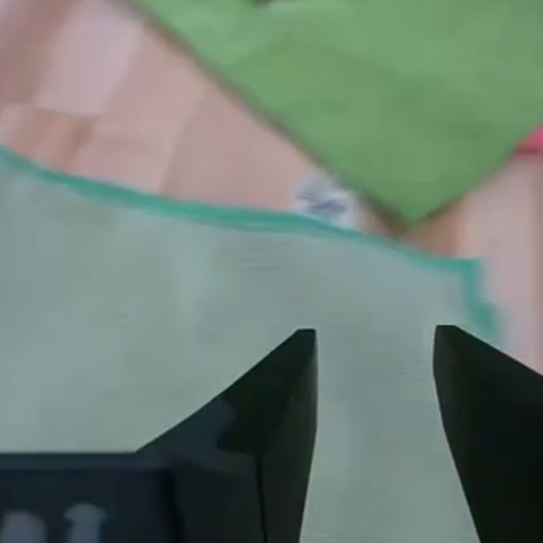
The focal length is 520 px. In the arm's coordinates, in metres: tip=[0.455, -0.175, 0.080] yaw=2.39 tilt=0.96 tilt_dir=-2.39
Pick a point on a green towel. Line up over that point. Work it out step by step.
Green towel: at (407, 63)
Going straight down, the gripper lands at: (335, 451)
Error right in the picture ~ 0.037 m
Error up in the picture ~ 0.190 m
Picture right, in the arm's axes = (cos(yaw), sin(yaw)) = (cos(2.39), sin(2.39)) = (-0.731, 0.683)
Picture up, in the arm's axes = (-sin(yaw), cos(yaw)) = (-0.683, -0.731)
Move = error right * picture right + error up * picture up = 0.037 * (-0.731, 0.683) + 0.190 * (-0.683, -0.731) = (-0.157, -0.114) m
New position = tip + move = (0.455, -0.175) + (-0.157, -0.114) = (0.298, -0.289) m
Distance to move = sqrt((-0.157)**2 + (-0.114)**2) = 0.194 m
Already lined up (within 0.02 m)? 0.194 >= 0.02, so no
